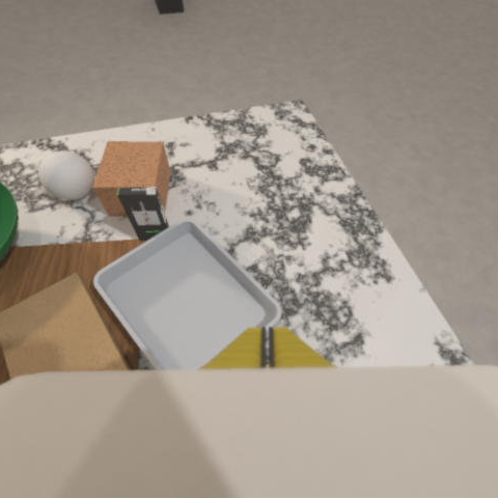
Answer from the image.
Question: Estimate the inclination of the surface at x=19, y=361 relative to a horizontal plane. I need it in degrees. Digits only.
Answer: 9

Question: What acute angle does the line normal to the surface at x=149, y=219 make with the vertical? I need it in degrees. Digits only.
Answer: 90

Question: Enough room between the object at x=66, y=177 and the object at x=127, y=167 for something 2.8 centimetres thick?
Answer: No.

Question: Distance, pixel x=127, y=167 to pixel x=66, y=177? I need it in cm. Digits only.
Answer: 6.0

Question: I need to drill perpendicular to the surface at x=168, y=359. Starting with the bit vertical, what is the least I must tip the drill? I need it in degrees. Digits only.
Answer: 0

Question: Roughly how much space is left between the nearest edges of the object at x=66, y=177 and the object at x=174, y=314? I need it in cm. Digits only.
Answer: 10.2

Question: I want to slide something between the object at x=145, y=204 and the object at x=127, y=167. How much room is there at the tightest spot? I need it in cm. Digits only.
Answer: 2.4

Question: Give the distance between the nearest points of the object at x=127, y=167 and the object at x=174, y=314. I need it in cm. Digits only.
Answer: 3.5

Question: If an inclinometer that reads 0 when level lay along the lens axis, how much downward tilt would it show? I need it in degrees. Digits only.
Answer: 58

